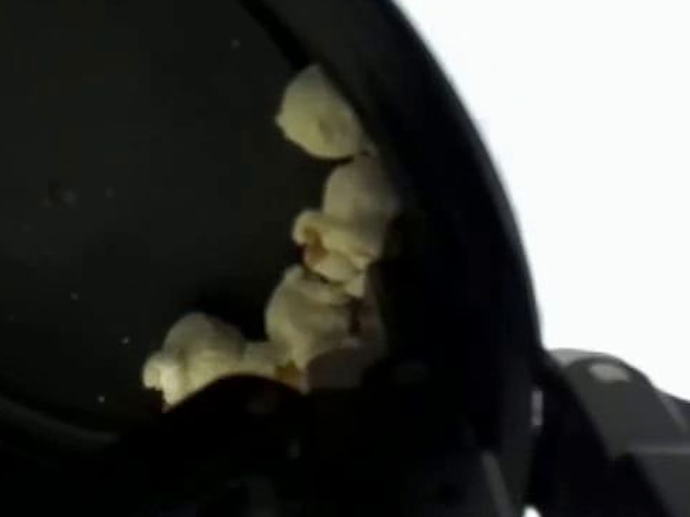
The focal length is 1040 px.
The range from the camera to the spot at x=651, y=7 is 32.2 centimeters.
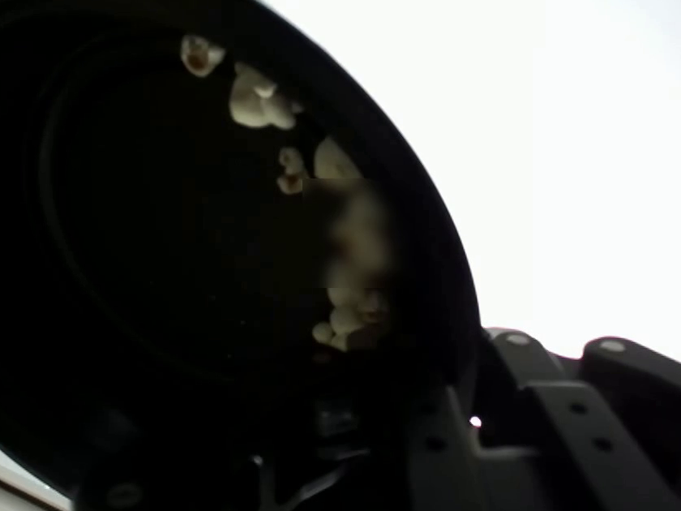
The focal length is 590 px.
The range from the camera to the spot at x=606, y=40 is 42.4 centimeters.
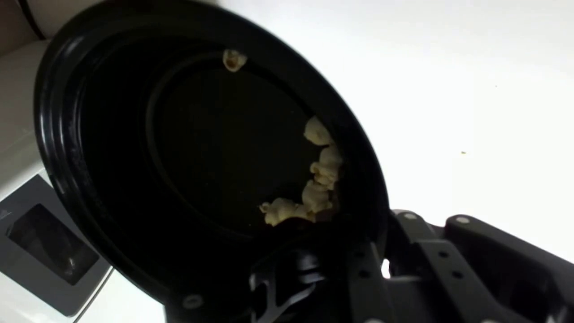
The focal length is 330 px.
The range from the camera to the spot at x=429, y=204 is 38.8 centimeters.
